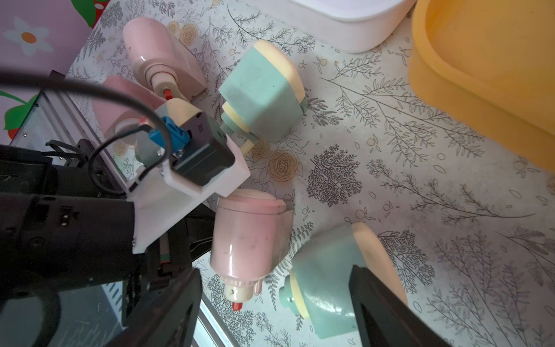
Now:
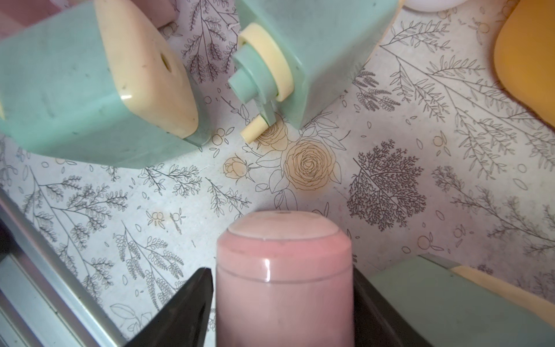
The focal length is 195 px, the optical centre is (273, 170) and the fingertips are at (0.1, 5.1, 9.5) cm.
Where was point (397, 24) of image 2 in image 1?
[340, 63]
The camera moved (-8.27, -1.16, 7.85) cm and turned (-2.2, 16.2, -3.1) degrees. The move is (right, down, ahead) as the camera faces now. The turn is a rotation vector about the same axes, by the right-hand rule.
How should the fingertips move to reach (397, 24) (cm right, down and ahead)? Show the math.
Same point in image 1: (340, 63)
Lens distortion: small
With the camera's turn undone = (340, 63) rotated by (2.2, -16.2, 3.1) degrees = (289, 62)
Disparity in x = 289 - 397 = -108 px
Pixels from centre = 289 - 273 = 16 px
Depth = (focal length * move right - pixels from centre * move ahead) / disparity = (195 * (-8.27) - 16 * 7.85) / (-108) = (-1612.65 - 125.6) / (-108) = -1738.25 / (-108) = 16.1 cm
Right of the camera: about 10.2 cm
Down from the camera: about -11.2 cm
From the fingertips = (right, down, depth) - fingertips = (10.2, -11.2, 16.1) - (0.1, 5.1, 9.5) = (10.1, -16.3, 6.6) cm
Is that point where the fingertips would close? no
